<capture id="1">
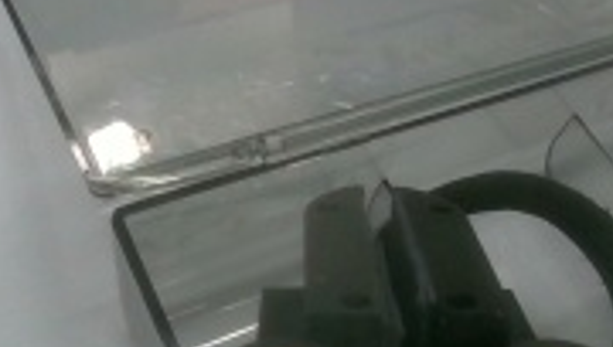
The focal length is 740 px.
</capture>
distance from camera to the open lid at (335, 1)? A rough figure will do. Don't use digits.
Nine inches
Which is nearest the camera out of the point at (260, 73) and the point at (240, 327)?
The point at (240, 327)
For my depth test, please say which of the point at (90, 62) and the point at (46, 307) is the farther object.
The point at (90, 62)
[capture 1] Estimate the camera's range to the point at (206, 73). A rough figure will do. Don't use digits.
Eight inches
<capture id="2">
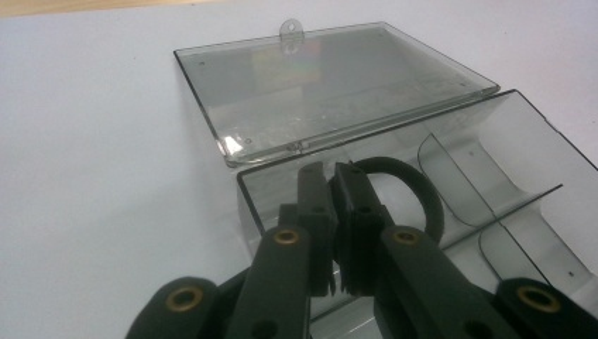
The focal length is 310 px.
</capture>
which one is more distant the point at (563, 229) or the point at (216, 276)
The point at (563, 229)
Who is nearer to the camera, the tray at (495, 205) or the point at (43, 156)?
The point at (43, 156)
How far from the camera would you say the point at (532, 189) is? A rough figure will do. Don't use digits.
Eight inches
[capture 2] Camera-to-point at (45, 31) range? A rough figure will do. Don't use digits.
Eight inches
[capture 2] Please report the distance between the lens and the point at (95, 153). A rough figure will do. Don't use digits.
Six inches
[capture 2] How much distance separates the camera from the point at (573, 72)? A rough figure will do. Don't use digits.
Twelve inches
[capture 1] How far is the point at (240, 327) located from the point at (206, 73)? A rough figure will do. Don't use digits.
Three inches
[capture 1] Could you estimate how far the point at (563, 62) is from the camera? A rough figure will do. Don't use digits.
Seven inches
